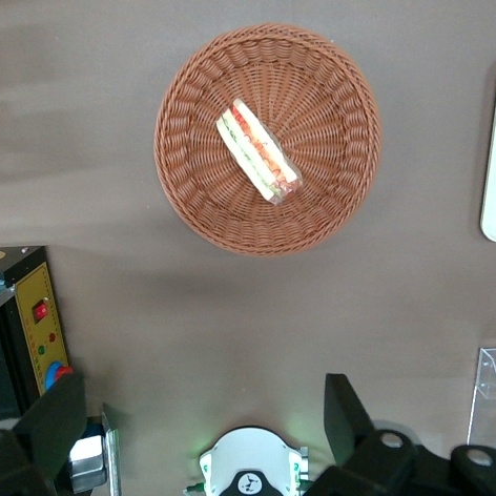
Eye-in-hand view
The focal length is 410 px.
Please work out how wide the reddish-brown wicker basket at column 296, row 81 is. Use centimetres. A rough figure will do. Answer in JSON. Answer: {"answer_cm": 29}
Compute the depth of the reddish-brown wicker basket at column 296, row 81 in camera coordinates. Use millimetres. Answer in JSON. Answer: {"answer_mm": 540}
